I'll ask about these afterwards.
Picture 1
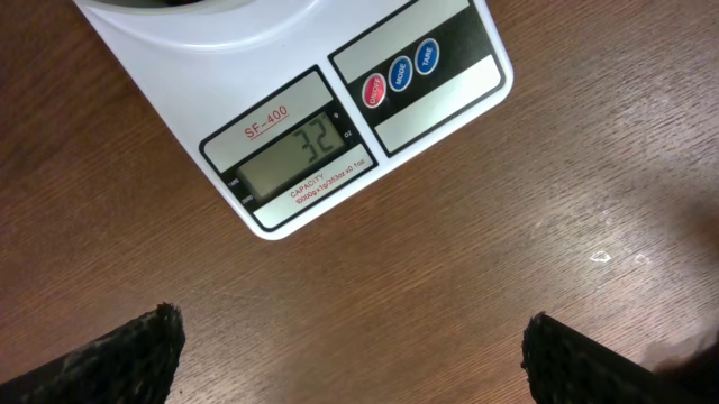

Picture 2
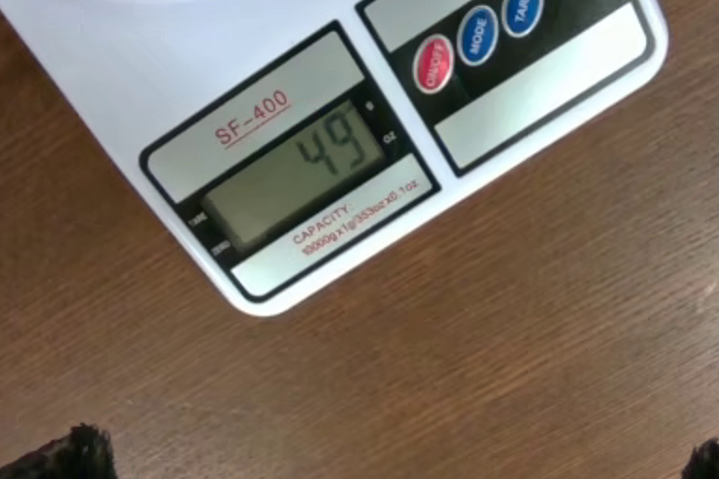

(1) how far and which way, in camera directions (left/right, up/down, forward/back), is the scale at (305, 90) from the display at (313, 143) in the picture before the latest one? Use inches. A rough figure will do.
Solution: 0 inches left, 1 inch up, 0 inches back
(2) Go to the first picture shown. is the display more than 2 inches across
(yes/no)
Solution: no
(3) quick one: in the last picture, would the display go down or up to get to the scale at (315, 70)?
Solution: up
